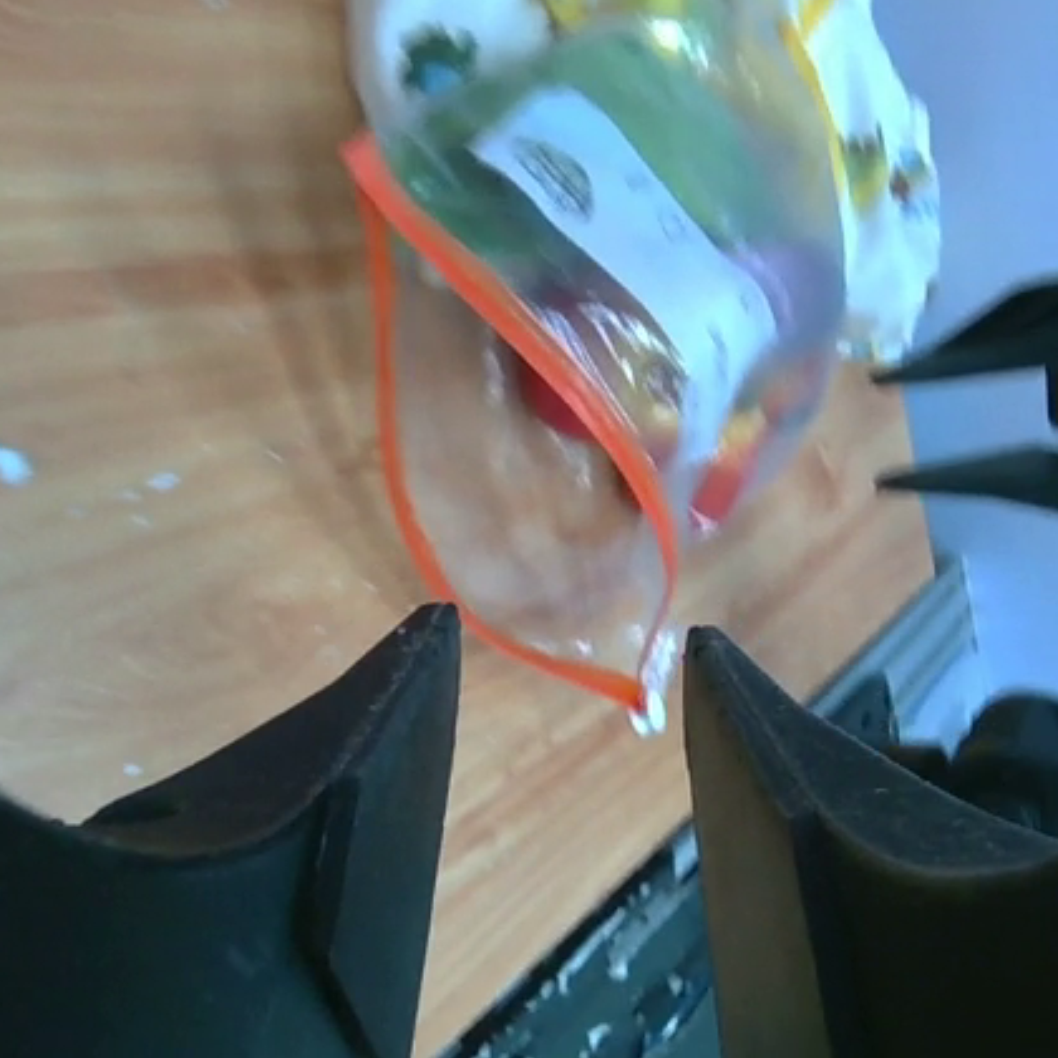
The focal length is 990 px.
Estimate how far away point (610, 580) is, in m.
0.43
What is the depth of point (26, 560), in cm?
24.5
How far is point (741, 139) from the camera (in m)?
0.33
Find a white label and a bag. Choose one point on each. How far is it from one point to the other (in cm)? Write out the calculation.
White label: pixel (560, 149), depth ≈ 26.6 cm
Bag: pixel (610, 364), depth ≈ 26.2 cm
Offset across the image ≈ 6.0 cm
Depth offset = 26.6 − 26.2 = 0.4 cm
Distance = √(offset across the image² + depth offset²) = √(6.0² + 0.4²) = 6.0 cm
